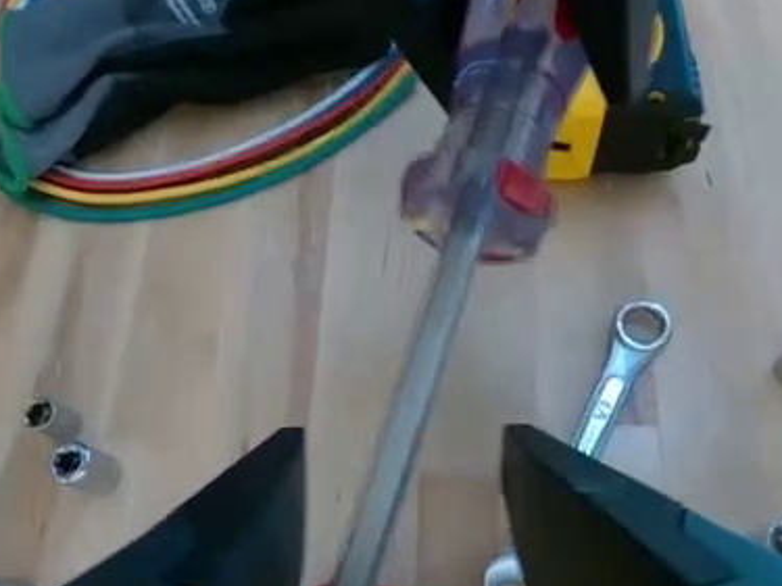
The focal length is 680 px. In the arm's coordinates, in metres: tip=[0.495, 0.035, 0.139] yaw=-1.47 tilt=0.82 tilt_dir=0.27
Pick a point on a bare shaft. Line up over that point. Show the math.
Bare shaft: pixel (428, 357)
Where the gripper would land: (411, 453)
Error right in the image ≈ 0.005 m
Error up in the image ≈ 0.009 m
Image right, in the arm's axes = (cos(yaw), sin(yaw)) = (cos(-1.47), sin(-1.47)) = (0.101, -0.995)
Image up, in the arm's axes = (-sin(yaw), cos(yaw)) = (0.995, 0.101)
Move = error right · image right + error up · image up = 0.005 · (0.101, -0.995) + 0.009 · (0.995, 0.101) = (0.009, -0.004) m
Goal = tip + move = (0.495, 0.035) + (0.009, -0.004) = (0.504, 0.031) m
Distance to move = √(0.009² + (-0.004)²) = 0.010 m
Lined up to begin with (within 0.02 m)? 0.010 < 0.02, so yes
